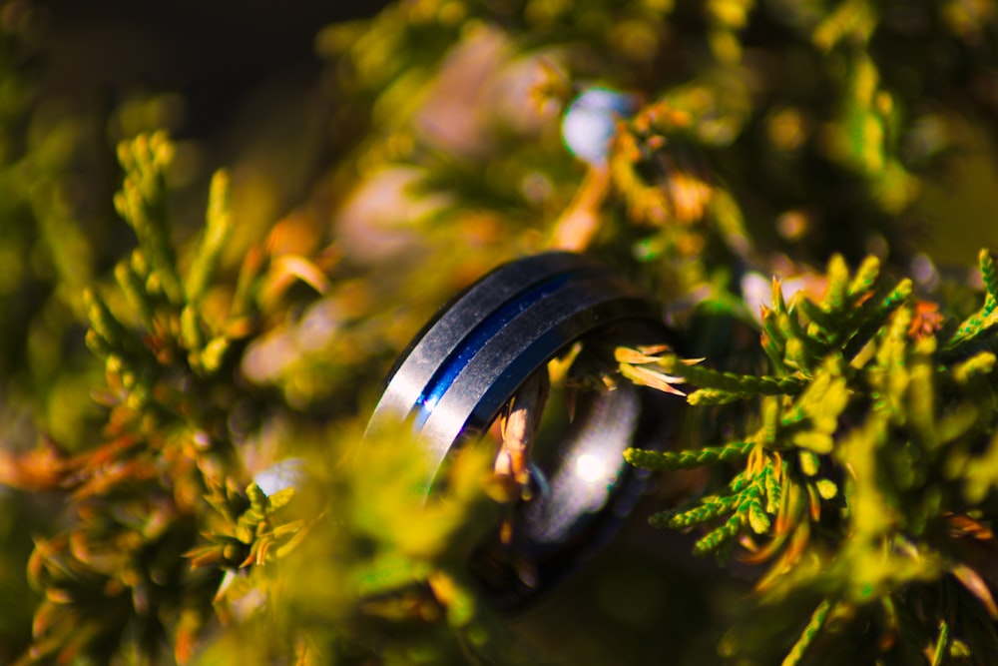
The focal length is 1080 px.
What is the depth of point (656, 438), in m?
0.07
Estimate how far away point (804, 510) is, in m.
0.07
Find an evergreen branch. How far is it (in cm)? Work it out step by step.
Pixel: (149, 208)
Edges: (139, 136), (171, 302)
Span in pixels = √((171 − 139)² + (302 − 136)²) = 169 px
Real span ≈ 1.2 cm
Depth = focal length × real span / span in pixels = 1080 × 1.2 / 169 = 7.7 cm
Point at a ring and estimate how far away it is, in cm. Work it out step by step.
Pixel: (493, 374)
Edges: (517, 261), (556, 584)
Span in pixels = √((556 − 517)² + (584 − 261)²) = 325 px
Real span ≈ 2.1 cm
Depth = focal length × real span / span in pixels = 1080 × 2.1 / 325 = 7.0 cm
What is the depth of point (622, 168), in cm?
8.4
